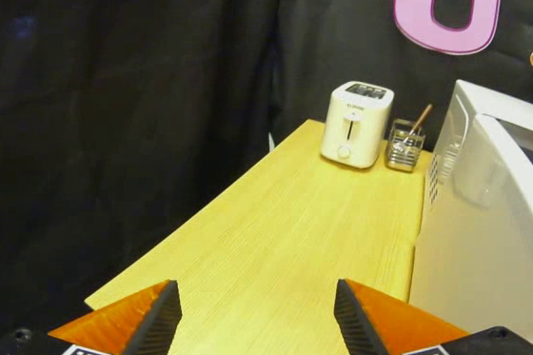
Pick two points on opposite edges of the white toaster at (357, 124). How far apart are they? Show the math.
True size ~ 12.3 cm
Opposite edges: (326, 116), (384, 131)
Size in pixels = sqrt((384 - 326)**2 + (131 - 116)**2) = 60 px
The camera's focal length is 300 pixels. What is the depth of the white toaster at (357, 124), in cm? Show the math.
Depth = focal length * true size / size in pixels = 300 * 12.3 / 60 = 61.5 cm
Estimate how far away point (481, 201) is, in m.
0.220
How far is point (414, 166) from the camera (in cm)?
61.5
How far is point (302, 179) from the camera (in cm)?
56.4
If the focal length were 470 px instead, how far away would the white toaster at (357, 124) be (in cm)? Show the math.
Depth = focal length * true size / size in pixels = 470 * 12.3 / 60 = 96.3 cm
